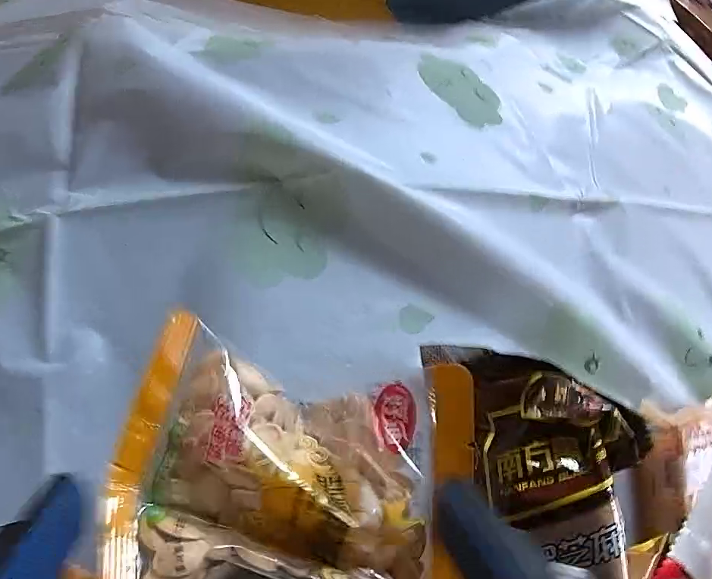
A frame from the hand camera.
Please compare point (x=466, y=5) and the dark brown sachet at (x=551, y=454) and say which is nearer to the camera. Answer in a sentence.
Comparing point (x=466, y=5) with the dark brown sachet at (x=551, y=454), the nearer to the camera is the dark brown sachet at (x=551, y=454).
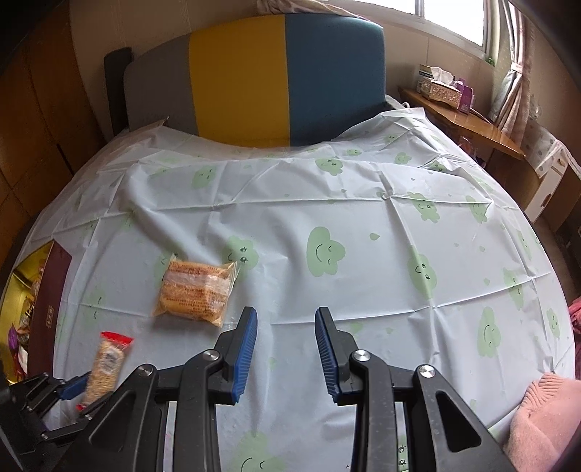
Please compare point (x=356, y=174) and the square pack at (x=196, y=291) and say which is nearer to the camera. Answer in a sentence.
Comparing point (x=356, y=174) with the square pack at (x=196, y=291), the nearer to the camera is the square pack at (x=196, y=291).
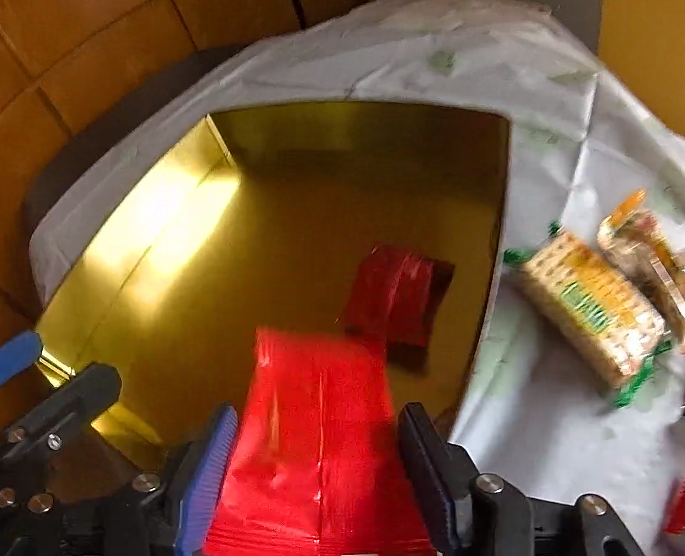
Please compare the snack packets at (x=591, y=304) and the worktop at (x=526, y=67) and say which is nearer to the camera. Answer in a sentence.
Comparing the snack packets at (x=591, y=304) with the worktop at (x=526, y=67), the nearer to the camera is the snack packets.
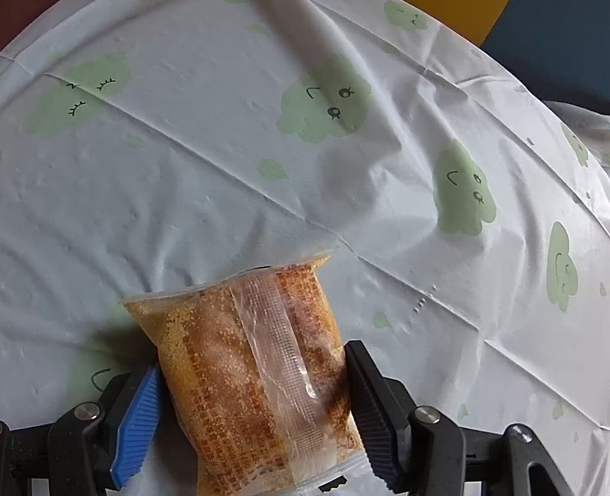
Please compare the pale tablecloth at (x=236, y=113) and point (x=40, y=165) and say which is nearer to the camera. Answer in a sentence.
Comparing the pale tablecloth at (x=236, y=113) with point (x=40, y=165), the nearer to the camera is point (x=40, y=165).
